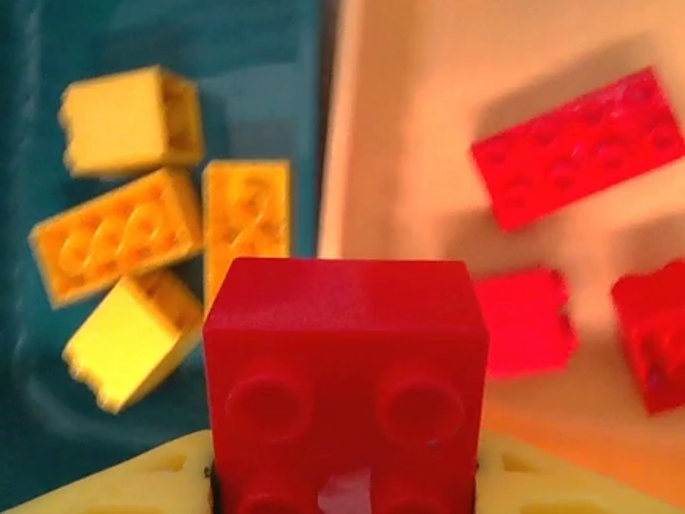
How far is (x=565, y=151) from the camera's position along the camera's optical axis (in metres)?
0.203

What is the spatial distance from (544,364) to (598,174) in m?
0.064

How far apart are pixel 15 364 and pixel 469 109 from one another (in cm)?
22.2

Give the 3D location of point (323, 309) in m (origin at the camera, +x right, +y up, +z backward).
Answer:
(-0.002, -0.006, -0.072)

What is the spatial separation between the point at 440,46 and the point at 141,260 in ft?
0.456

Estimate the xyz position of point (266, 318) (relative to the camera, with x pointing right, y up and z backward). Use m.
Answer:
(-0.009, -0.007, -0.070)

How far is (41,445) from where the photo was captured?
10.19 inches

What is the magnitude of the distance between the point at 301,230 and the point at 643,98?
0.383ft

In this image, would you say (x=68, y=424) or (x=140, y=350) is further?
(x=68, y=424)

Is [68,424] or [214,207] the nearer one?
[214,207]

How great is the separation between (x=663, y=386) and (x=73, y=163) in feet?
0.736

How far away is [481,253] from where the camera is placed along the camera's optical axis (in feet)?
0.757

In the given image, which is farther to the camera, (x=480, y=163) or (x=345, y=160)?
(x=480, y=163)

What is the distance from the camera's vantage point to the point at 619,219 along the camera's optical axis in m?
0.220

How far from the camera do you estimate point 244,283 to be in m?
0.078

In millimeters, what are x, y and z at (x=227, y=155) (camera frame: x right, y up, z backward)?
(-47, 41, -252)

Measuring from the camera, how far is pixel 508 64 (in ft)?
0.731

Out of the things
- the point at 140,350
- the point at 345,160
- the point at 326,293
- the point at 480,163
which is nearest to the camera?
the point at 326,293

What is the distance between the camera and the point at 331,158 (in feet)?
0.581

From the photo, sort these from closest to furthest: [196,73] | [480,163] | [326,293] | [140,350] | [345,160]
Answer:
[326,293] < [345,160] < [480,163] < [140,350] < [196,73]

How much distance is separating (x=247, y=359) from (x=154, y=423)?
0.219m

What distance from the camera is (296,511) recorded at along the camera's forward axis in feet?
0.246

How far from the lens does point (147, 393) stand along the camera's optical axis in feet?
0.851
